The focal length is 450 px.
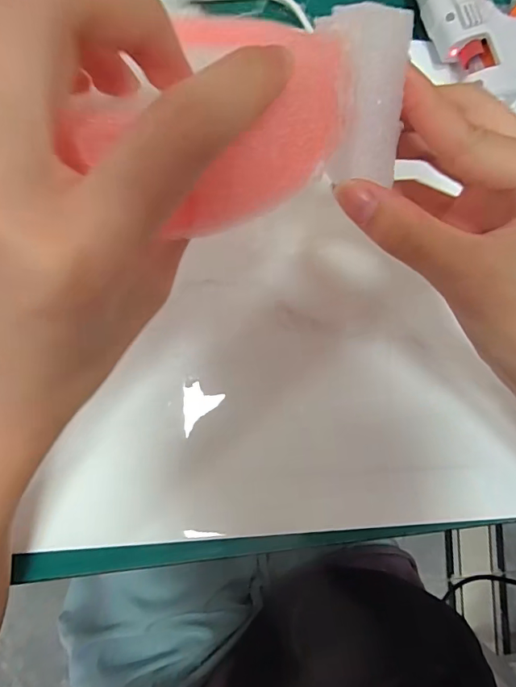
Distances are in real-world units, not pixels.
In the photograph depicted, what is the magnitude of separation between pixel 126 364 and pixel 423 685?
0.936 feet

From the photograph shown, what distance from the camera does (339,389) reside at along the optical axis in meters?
0.272

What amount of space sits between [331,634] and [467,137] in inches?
13.73

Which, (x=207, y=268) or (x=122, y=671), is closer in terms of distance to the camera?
(x=207, y=268)

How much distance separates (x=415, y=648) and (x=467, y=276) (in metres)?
0.300

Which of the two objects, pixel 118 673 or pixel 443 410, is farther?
pixel 118 673

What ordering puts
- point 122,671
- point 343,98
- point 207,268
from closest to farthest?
point 343,98
point 207,268
point 122,671

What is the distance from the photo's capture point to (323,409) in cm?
27.2

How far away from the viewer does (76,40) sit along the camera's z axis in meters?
0.086

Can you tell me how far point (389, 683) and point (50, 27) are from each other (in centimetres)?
37.8

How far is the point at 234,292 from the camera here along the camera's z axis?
0.835ft

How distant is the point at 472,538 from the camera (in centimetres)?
100.9

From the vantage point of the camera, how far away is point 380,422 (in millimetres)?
271

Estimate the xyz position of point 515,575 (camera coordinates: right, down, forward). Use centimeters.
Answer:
(62.3, 56.0, 103.8)

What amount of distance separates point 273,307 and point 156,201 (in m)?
0.174

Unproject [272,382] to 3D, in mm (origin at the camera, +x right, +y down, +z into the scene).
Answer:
(9, 24, 268)

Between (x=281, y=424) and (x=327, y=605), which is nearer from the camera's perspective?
(x=281, y=424)

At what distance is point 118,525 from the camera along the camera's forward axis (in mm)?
248

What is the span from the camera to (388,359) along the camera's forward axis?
0.267 meters

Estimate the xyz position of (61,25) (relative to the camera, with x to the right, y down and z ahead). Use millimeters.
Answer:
(-34, -55, 82)

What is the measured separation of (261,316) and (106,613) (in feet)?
0.988

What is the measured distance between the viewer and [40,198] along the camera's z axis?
8.8 cm

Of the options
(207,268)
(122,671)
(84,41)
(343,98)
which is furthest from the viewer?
(122,671)
